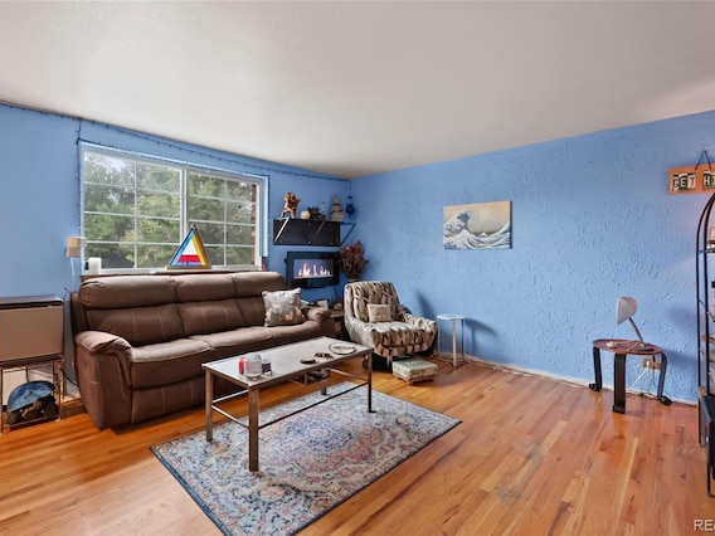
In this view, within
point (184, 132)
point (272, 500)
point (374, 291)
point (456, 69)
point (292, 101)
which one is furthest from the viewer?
point (374, 291)

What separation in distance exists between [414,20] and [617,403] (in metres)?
3.02

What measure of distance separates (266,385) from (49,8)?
7.01 feet

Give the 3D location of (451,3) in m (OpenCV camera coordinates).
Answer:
(0.43, -1.21, 1.62)

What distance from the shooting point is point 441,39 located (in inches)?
74.6

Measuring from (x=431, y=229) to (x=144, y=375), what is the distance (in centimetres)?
332

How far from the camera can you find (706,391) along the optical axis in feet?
6.62

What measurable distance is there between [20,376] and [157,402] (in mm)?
1198

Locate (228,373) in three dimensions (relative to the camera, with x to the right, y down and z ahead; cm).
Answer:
(-79, 65, 226)

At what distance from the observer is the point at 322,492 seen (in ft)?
6.08

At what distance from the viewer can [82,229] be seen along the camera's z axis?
3.27 metres

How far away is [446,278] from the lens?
14.3ft

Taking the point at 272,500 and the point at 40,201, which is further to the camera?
the point at 40,201

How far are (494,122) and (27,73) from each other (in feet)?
11.0

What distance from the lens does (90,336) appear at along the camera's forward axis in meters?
2.73

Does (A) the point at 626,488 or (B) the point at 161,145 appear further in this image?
(B) the point at 161,145

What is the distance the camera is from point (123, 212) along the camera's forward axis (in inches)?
140

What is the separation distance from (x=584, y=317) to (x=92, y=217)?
184 inches

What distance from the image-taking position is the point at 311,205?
5.05 m

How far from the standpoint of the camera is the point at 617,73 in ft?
7.15

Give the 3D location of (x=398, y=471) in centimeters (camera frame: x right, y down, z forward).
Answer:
(24, 115, 203)

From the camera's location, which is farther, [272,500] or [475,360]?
[475,360]

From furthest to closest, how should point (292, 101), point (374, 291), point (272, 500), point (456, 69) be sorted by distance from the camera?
point (374, 291) > point (292, 101) > point (456, 69) > point (272, 500)
